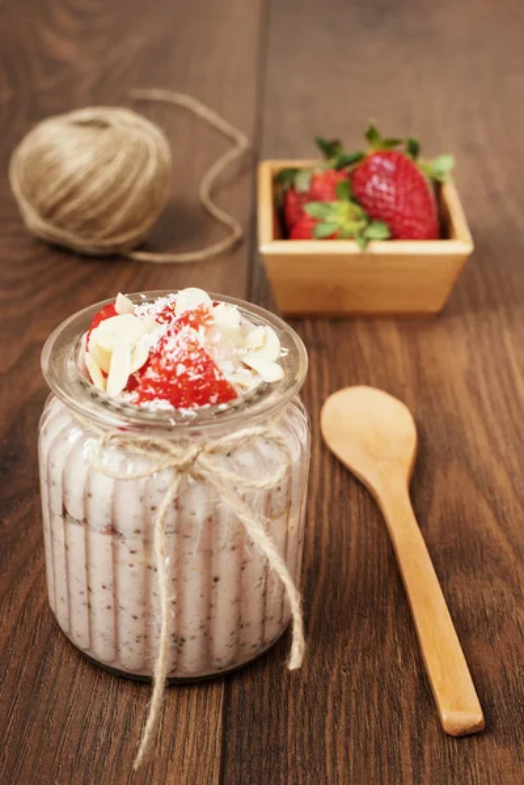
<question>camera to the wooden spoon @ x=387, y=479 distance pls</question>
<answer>21.0 inches</answer>
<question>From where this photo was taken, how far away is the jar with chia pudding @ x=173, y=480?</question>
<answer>17.0 inches</answer>
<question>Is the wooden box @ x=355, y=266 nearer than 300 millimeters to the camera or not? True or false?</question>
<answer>false</answer>
